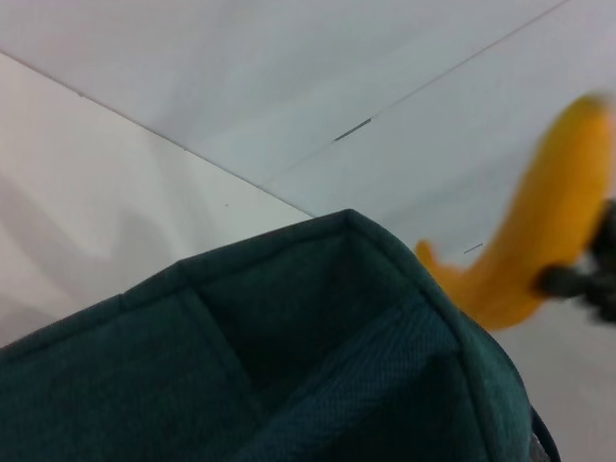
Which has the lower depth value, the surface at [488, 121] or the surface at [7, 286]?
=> surface at [7, 286]
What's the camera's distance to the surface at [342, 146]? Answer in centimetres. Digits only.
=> 68.6
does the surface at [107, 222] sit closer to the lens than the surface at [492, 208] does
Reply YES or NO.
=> YES
